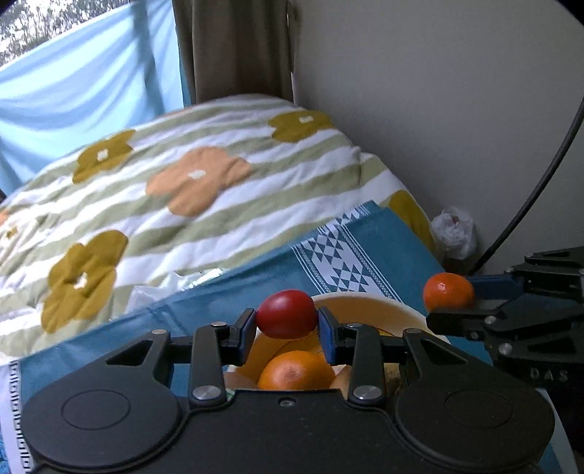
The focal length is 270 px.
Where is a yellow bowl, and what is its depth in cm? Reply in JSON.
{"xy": [369, 306], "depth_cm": 22.8}
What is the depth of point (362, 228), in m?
0.312
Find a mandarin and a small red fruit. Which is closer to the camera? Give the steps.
Mandarin: pixel (448, 295), depth ≈ 14.8 cm
Small red fruit: pixel (287, 314), depth ≈ 12.7 cm
Comparison: 12.7 < 14.8
Answer: small red fruit
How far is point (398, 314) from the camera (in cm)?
22.1
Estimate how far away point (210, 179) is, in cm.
67.5
